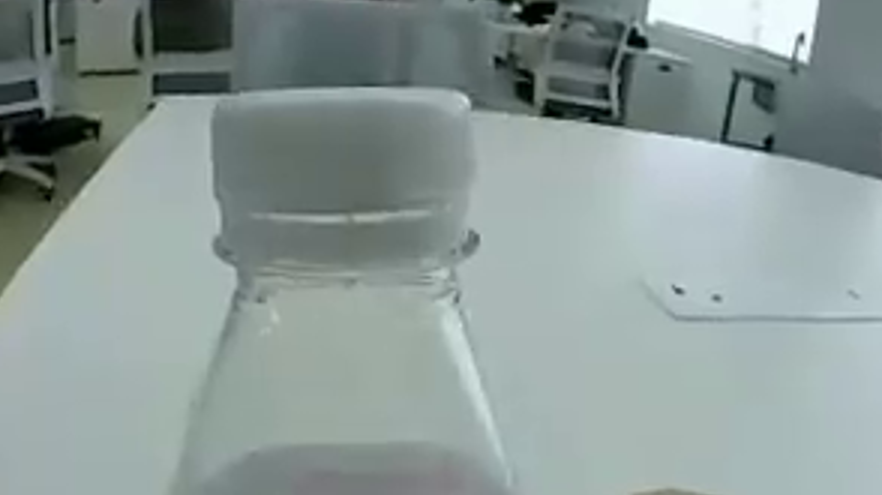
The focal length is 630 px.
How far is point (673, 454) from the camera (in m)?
0.279
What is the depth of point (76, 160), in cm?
287.5
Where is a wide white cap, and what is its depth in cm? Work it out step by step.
Pixel: (328, 175)
Edges: (343, 91), (343, 265)
Size in pixels = 265 - 91 = 174 px
Physical size ≈ 1.8 cm
Depth = focal length · physical size / size in pixels = 630 · 1.8 / 174 = 6.5 cm
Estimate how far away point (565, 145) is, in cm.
79.6
